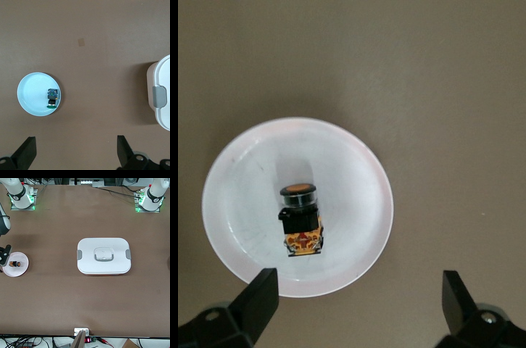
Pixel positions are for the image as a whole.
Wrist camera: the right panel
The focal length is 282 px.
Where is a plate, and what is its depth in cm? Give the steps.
Pixel: (354, 196)
Endpoints: (209, 173), (387, 240)
Apparent size = sqrt((387 - 209)^2 + (240 - 173)^2) = 190 px
Physical size ≈ 18.8 cm
Depth = focal length * physical size / apparent size = 282 * 18.8 / 190 = 27.9 cm
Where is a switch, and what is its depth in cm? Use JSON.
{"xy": [300, 217], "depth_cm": 26.7}
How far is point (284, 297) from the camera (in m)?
0.309
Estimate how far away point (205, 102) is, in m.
0.266
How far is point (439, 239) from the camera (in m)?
0.320
